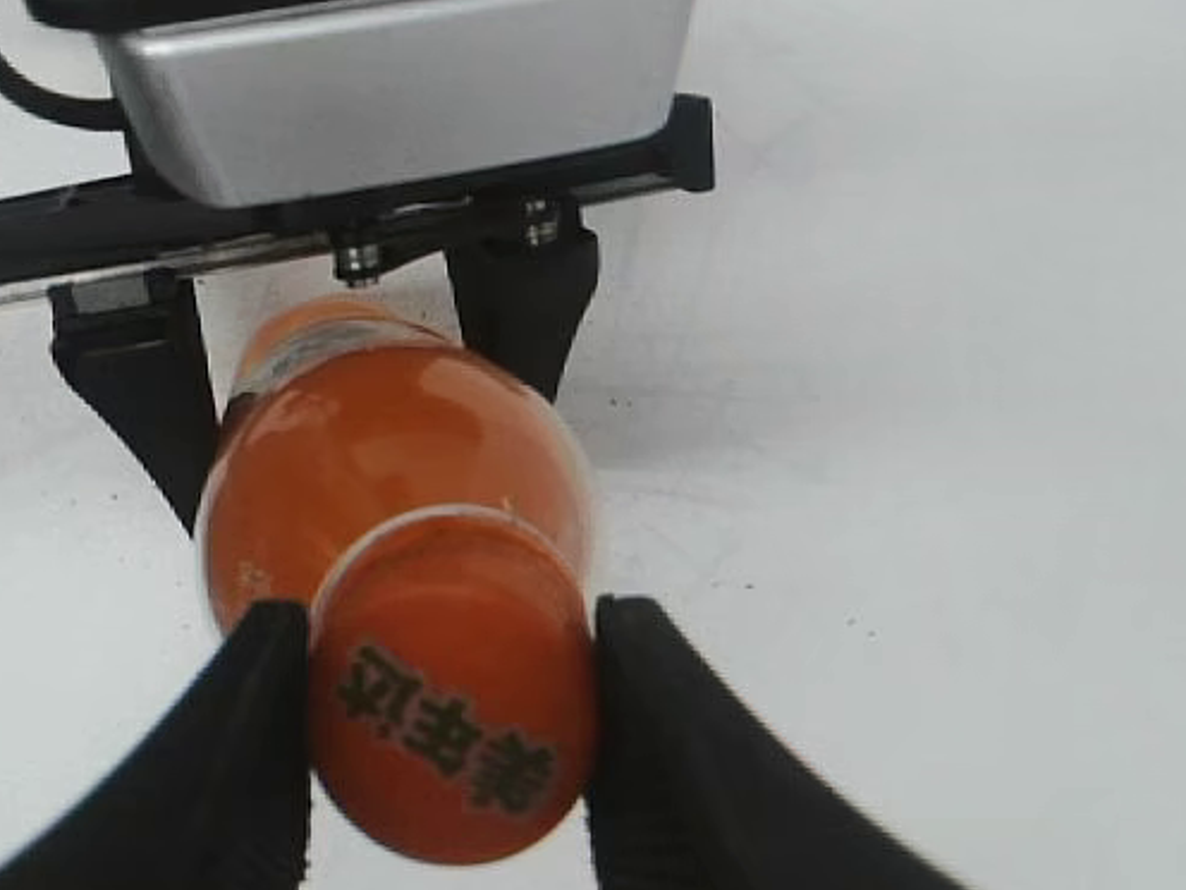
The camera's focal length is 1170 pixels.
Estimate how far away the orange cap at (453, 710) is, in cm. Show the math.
Real size ≈ 3.4 cm
Edge pixels: (453, 508), (453, 862)
Size in pixels = 862 - 508 = 354 px
Distance from the camera = focal length · real size / size in pixels = 1170 · 3.4 / 354 = 11.2 cm
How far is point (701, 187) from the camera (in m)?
0.237
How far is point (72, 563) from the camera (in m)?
0.331
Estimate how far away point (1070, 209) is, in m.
0.379
